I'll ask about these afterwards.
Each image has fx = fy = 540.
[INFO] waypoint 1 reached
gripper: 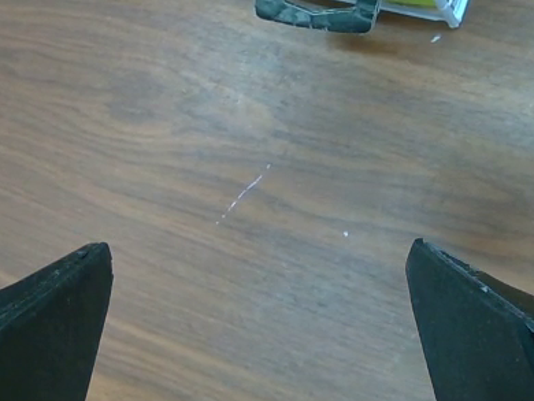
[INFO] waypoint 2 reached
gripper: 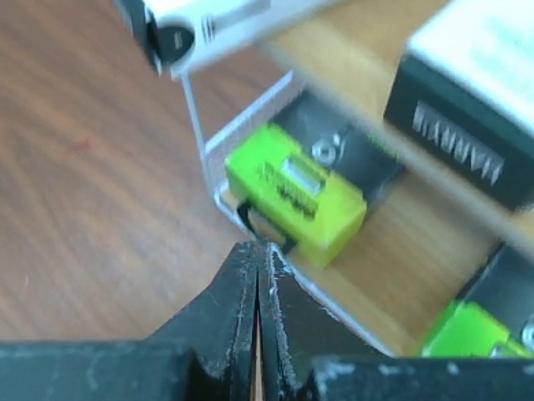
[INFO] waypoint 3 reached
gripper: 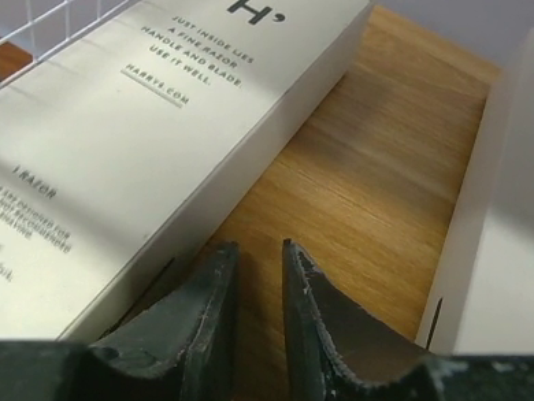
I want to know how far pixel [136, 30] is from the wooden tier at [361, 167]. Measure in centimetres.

9

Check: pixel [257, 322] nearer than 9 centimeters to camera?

No

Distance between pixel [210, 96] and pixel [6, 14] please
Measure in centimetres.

45

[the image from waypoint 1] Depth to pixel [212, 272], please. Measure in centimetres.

29

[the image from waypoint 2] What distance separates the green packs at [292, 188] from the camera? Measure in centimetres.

38

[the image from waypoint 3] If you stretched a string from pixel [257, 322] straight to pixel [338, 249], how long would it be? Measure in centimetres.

4

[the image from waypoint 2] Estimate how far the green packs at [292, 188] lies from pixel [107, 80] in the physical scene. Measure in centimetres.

23

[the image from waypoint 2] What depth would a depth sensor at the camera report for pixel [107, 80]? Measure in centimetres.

50

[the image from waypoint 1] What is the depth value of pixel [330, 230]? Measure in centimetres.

26

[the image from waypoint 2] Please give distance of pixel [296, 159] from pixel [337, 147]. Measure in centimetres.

3

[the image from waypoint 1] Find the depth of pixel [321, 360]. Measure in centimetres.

27

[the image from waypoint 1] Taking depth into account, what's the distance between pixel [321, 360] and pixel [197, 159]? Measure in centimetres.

12

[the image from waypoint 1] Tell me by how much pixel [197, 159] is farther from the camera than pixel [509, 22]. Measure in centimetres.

7

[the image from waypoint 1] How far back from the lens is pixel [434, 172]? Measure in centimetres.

24

